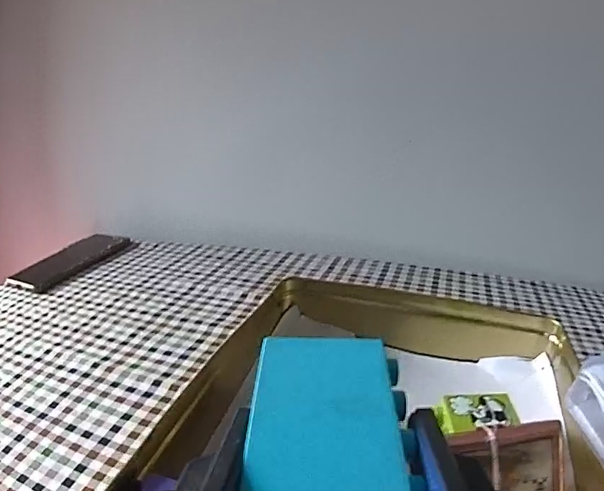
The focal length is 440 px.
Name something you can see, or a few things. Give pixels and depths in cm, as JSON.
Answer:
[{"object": "dark flat bar", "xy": [71, 261], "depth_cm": 45.9}, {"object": "small green picture block", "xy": [479, 412], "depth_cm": 19.0}, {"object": "teal toy brick", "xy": [325, 444], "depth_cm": 9.3}, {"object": "gold metal tin", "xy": [418, 308], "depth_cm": 28.2}]

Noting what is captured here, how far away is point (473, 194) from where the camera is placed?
0.452m

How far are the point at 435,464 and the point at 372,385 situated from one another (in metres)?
0.031

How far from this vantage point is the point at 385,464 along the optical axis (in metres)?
0.088

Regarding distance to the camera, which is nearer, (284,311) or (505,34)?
(284,311)

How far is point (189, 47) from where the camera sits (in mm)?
483

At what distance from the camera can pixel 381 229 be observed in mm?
492

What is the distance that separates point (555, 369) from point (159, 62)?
1.742ft

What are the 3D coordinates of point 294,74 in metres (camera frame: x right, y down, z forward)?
(-0.010, -0.192, 0.464)

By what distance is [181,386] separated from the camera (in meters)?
0.266

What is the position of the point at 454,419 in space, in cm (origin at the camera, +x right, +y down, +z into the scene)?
(7.2, 8.1, 18.6)

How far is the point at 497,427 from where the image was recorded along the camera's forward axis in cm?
16.3

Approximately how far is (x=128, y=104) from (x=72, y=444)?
44.7 centimetres

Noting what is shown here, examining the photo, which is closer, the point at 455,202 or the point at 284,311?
the point at 284,311

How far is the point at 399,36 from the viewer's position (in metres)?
0.422

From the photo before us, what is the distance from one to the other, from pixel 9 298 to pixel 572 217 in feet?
2.035

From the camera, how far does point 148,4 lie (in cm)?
47.7

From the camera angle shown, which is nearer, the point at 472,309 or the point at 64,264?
the point at 472,309
